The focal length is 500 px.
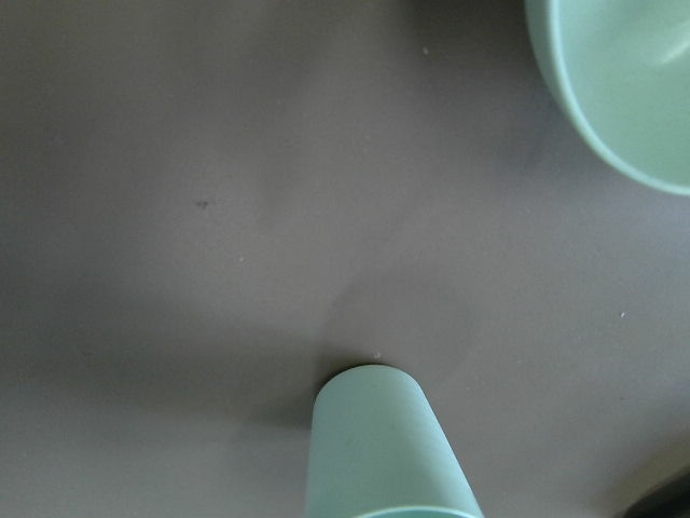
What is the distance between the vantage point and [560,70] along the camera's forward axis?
0.14 metres

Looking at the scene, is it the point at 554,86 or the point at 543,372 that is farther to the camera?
the point at 543,372

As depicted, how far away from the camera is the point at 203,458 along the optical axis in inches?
10.73

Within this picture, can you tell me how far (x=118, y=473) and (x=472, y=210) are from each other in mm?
232

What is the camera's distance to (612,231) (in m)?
0.23

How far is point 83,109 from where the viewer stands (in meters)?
0.17

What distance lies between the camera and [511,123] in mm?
196

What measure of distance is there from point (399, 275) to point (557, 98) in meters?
0.10

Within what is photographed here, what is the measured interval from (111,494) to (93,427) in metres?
0.06

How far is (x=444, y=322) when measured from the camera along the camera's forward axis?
24.4cm

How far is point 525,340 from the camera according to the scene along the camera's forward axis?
0.840ft

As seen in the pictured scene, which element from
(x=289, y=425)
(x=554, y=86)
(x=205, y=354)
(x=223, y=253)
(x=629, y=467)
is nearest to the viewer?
(x=554, y=86)

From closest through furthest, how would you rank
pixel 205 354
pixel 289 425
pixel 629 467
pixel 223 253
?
pixel 223 253 → pixel 205 354 → pixel 289 425 → pixel 629 467

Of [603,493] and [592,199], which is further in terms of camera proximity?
[603,493]

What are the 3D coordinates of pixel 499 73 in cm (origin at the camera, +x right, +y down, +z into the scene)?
(5.7, -6.8, 18.6)

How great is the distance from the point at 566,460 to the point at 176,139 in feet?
0.96

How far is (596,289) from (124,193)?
21.9 centimetres

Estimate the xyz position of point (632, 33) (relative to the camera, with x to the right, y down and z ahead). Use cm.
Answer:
(10.5, -8.2, 18.1)

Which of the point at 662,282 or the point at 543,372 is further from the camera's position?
the point at 543,372

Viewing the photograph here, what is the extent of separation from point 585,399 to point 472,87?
196mm

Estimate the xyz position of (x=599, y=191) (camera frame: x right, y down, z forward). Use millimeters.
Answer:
(110, -29, 217)

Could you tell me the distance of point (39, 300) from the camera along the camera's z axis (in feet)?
0.69

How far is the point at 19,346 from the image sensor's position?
0.729 feet
